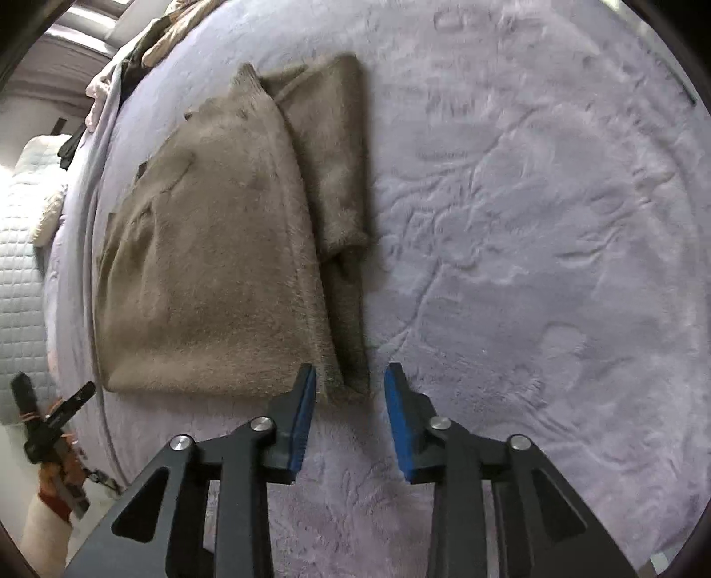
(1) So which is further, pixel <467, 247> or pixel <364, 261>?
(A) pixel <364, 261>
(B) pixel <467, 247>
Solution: A
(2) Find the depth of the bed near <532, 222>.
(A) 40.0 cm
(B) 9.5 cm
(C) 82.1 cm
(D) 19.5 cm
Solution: B
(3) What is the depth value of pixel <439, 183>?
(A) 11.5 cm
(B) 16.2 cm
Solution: A
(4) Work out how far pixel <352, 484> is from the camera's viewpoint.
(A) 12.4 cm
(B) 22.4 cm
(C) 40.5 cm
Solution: A
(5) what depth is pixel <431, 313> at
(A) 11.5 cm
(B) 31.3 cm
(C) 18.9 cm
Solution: A
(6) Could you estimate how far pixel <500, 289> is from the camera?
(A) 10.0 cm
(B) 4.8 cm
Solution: A
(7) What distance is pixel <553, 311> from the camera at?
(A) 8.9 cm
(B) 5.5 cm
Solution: A
